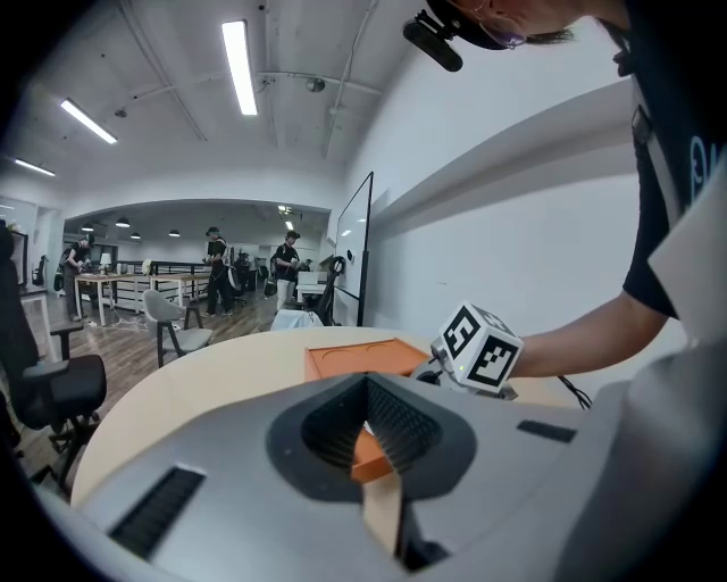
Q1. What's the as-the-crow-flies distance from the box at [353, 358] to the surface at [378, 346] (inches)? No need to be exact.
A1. 3 in

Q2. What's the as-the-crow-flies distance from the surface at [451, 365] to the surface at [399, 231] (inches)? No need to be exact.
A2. 48 in

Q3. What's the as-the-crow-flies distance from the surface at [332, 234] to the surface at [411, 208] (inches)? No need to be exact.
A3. 82 in

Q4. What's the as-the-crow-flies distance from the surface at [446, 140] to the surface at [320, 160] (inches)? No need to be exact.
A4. 116 in

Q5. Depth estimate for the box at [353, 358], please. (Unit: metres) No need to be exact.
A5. 0.34 m

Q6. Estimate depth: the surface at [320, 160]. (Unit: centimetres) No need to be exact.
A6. 265 cm

